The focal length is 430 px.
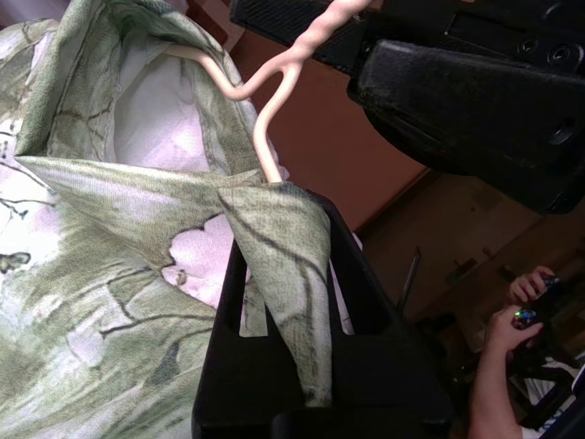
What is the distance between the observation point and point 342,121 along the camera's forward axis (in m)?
2.565

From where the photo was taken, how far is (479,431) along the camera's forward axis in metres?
0.913

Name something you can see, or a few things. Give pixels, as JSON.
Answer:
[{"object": "green leaf-print shirt", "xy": [22, 260]}]

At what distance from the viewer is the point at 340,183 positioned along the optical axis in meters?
2.509

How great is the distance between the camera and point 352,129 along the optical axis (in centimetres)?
253.8

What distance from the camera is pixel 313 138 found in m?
2.591

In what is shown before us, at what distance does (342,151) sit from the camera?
2.535 metres

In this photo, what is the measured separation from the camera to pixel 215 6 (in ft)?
8.103

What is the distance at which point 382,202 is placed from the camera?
2434 millimetres
